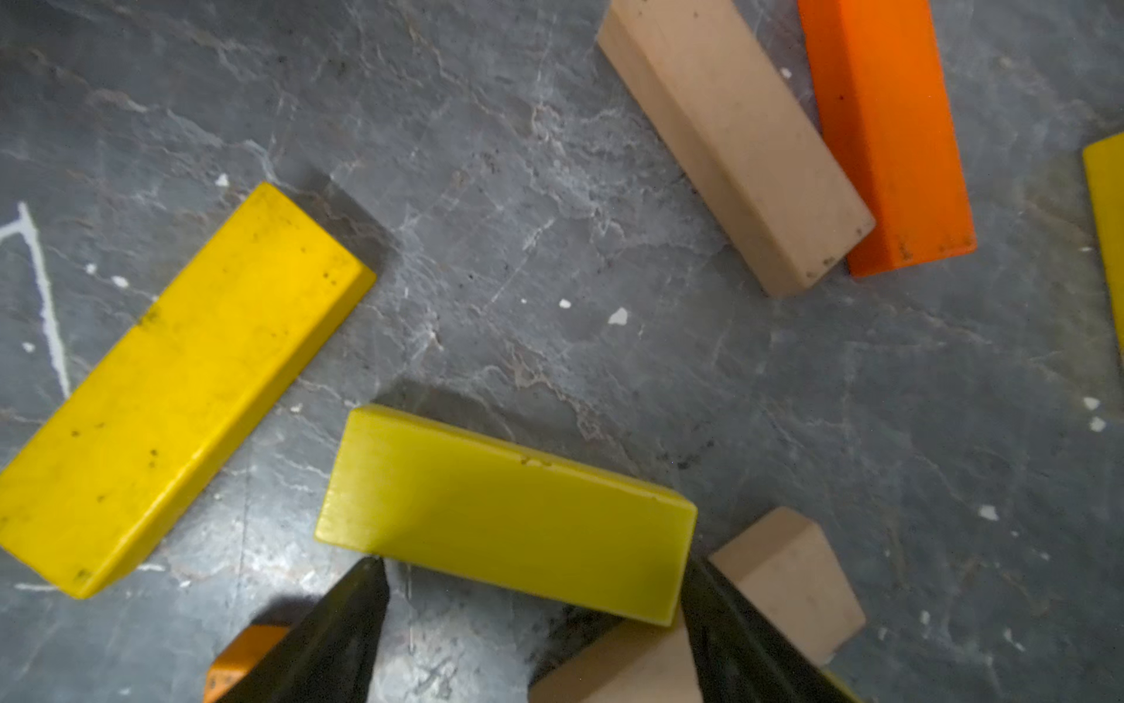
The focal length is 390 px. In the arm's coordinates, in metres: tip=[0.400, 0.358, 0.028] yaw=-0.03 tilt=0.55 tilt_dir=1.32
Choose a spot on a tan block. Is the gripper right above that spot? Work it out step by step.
Tan block: at (791, 566)
Where the gripper would land: (543, 576)
Error right in the image ≈ 0.066 m
Error up in the image ≈ -0.001 m
Image right, in the arm's axes = (cos(yaw), sin(yaw)) = (cos(-0.03), sin(-0.03)) = (1.000, -0.030)
Image up, in the arm's axes = (-sin(yaw), cos(yaw)) = (0.030, 1.000)
Move = error right × image right + error up × image up = 0.066 × (1.000, -0.030) + (-0.001) × (0.030, 1.000) = (0.066, -0.003) m
Goal = tip + move = (0.400, 0.358) + (0.066, -0.003) = (0.466, 0.355) m
Length of the move = √(0.066² + (-0.003)²) = 0.066 m
Lined up (within 0.02 m)? 0.066 ≥ 0.02, so no
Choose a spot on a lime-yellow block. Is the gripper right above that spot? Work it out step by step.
Lime-yellow block: at (505, 517)
Where the gripper would land: (543, 576)
Error right in the image ≈ -0.009 m
Error up in the image ≈ 0.014 m
Image right, in the arm's axes = (cos(yaw), sin(yaw)) = (cos(-0.03), sin(-0.03)) = (1.000, -0.030)
Image up, in the arm's axes = (-sin(yaw), cos(yaw)) = (0.030, 1.000)
Move = error right × image right + error up × image up = -0.009 × (1.000, -0.030) + 0.014 × (0.030, 1.000) = (-0.009, 0.014) m
Goal = tip + move = (0.400, 0.358) + (-0.009, 0.014) = (0.391, 0.372) m
Length of the move = √((-0.009)² + 0.014²) = 0.017 m
Lined up (within 0.02 m)? 0.017 < 0.02, so yes
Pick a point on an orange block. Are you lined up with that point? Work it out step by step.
Orange block: at (887, 133)
Where the gripper would land: (543, 576)
Error right in the image ≈ 0.096 m
Error up in the image ≈ 0.109 m
Image right, in the arm's axes = (cos(yaw), sin(yaw)) = (cos(-0.03), sin(-0.03)) = (1.000, -0.030)
Image up, in the arm's axes = (-sin(yaw), cos(yaw)) = (0.030, 1.000)
Move = error right × image right + error up × image up = 0.096 × (1.000, -0.030) + 0.109 × (0.030, 1.000) = (0.099, 0.106) m
Goal = tip + move = (0.400, 0.358) + (0.099, 0.106) = (0.499, 0.464) m
Length of the move = √(0.099² + 0.106²) = 0.145 m
Lined up (within 0.02 m)? 0.145 ≥ 0.02, so no
